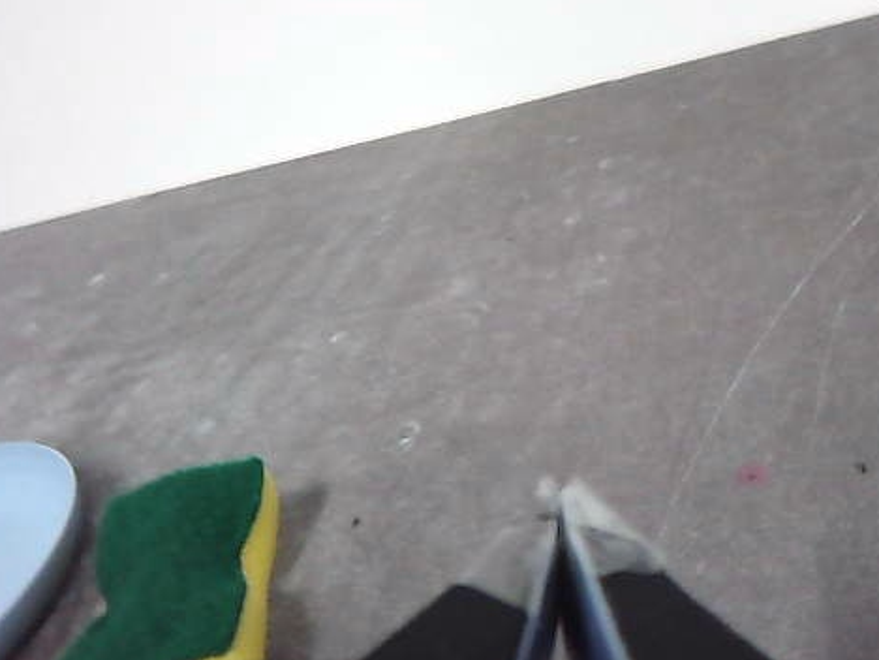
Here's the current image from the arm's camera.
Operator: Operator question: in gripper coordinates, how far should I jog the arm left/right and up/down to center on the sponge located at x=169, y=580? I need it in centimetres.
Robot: 13.5 cm to the left, then 11.0 cm down.
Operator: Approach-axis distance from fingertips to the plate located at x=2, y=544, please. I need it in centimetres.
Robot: Roughly 21.5 cm.
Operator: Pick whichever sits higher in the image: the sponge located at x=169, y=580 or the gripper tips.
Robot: The gripper tips.
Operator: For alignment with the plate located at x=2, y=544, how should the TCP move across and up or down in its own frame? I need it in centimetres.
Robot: 25.5 cm to the left, then 15.4 cm down.
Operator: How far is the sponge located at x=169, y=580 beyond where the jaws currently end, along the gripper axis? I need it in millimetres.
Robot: Roughly 129 mm.
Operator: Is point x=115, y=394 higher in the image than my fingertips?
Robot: Yes.
